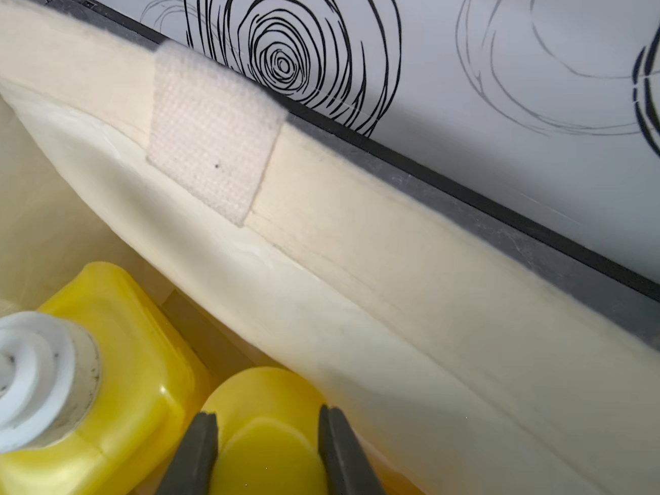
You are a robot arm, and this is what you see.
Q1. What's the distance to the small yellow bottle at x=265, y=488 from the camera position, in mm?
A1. The depth is 75 mm.

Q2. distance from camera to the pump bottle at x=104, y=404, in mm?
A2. Depth: 101 mm.

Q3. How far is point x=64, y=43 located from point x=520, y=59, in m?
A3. 0.372 m

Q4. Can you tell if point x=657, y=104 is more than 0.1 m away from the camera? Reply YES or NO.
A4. YES

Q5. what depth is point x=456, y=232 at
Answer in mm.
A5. Depth: 88 mm.

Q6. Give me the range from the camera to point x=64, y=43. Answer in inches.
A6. 3.3 in.

